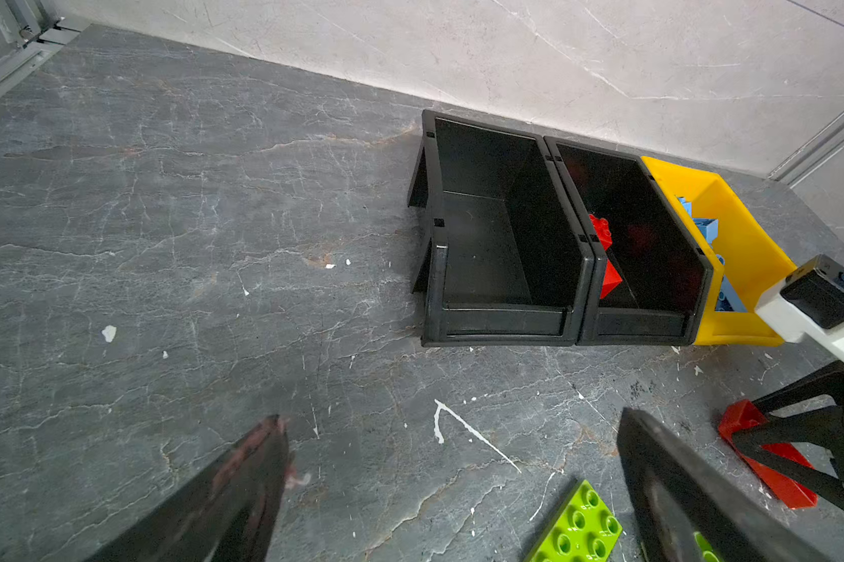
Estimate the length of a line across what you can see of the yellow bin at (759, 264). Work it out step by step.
Real span ~ 18.4 cm
Edges: (707, 171), (756, 344)
Apparent span = sqrt((756 - 707)**2 + (344 - 171)**2) = 180 px
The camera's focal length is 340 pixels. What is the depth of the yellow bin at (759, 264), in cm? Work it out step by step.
Distance from the camera = focal length * real span / apparent span = 340 * 18.4 / 180 = 34.8 cm
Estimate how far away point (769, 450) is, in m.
0.256
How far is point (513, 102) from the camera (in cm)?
52.2
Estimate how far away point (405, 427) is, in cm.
21.9
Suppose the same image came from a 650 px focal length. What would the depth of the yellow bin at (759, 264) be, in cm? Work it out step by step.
Distance from the camera = focal length * real span / apparent span = 650 * 18.4 / 180 = 66.4 cm
